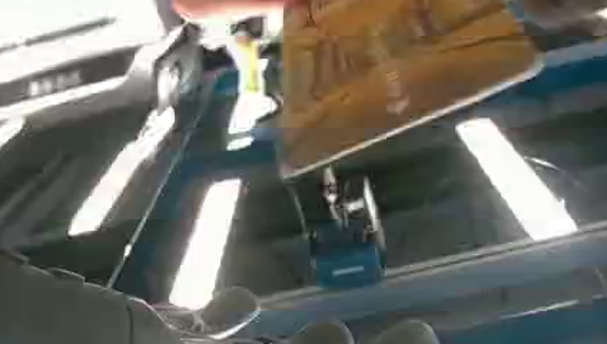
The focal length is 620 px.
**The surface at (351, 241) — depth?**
I'd say 2.376 meters.

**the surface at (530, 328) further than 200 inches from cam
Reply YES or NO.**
NO.

